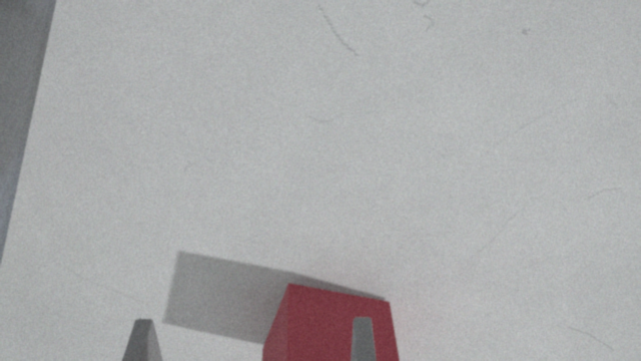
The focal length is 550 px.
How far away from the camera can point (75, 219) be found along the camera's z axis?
0.614ft

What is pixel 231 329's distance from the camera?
0.739ft

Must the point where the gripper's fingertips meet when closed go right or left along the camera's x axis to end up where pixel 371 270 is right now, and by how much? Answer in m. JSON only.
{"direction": "right", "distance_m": 0.031}

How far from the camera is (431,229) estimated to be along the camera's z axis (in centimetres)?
19.5

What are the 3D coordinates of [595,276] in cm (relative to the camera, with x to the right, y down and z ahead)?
(10.7, 3.7, 21.3)

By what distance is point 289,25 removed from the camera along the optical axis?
0.149 metres

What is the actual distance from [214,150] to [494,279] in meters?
0.118

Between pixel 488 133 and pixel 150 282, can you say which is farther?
pixel 150 282

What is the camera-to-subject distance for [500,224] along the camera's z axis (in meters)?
0.195

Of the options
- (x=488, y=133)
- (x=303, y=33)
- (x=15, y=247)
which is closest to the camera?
(x=303, y=33)

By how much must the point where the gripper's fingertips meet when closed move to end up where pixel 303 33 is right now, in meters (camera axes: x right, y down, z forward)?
(0.007, -0.070, 0.048)

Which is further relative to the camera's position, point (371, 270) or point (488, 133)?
point (371, 270)

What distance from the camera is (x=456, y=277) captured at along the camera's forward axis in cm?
21.1

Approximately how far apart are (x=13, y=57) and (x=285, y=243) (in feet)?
0.337

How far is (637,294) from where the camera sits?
0.723ft

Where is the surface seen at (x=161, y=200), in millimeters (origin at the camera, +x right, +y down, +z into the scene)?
(-53, 7, 183)

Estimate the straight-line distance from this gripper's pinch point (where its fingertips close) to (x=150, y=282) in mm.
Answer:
118

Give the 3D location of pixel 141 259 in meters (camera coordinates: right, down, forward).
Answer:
(-0.065, 0.029, 0.200)

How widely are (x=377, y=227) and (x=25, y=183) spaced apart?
0.387 feet

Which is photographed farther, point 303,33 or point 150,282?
point 150,282

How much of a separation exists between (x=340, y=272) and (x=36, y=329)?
12.6cm

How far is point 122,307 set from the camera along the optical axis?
215mm

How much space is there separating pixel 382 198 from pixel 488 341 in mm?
96

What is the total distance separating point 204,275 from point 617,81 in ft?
0.502

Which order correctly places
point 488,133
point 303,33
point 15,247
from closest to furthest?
point 303,33
point 488,133
point 15,247

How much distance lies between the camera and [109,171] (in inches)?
6.92
